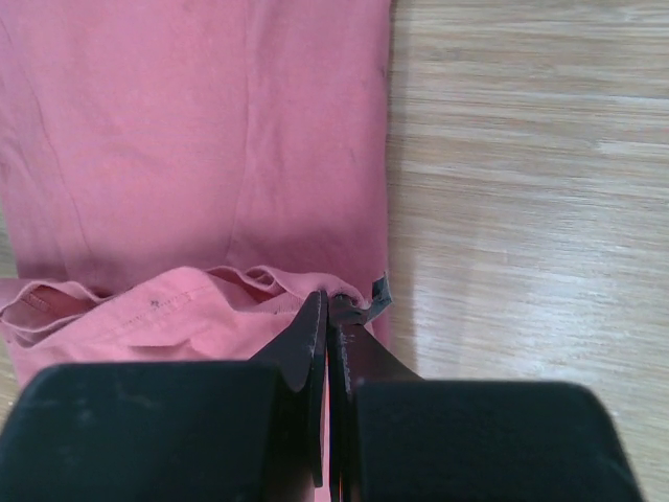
From the camera, the spot at pixel (112, 293) is more distant than the spot at pixel (274, 75) by 6.0 centimetres.
The spot at pixel (391, 198) sits 20.2 centimetres from the camera.
Taking depth into account, the spot at pixel (496, 259) and the spot at pixel (300, 281) are 9.4 centimetres apart.
In this image, the depth of the spot at pixel (325, 347) is roughly 9.6 centimetres.
